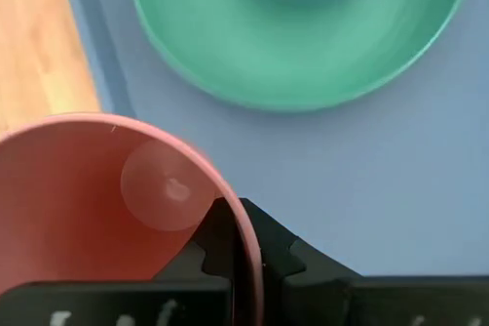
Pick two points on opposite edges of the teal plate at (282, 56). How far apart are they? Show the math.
True size ≈ 18.8 cm
Opposite edges: (153, 42), (431, 42)
Size in the image = 431 - 153 = 278 px
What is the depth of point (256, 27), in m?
0.25
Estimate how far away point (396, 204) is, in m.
0.23
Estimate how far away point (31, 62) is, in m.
0.28
